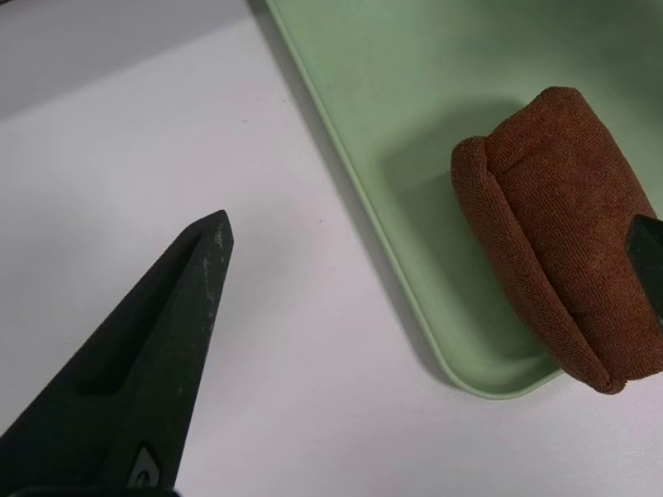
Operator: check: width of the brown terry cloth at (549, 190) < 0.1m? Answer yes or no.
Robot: Yes
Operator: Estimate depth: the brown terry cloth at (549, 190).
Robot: 0.214m
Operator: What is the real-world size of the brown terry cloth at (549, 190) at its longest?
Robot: 0.120m
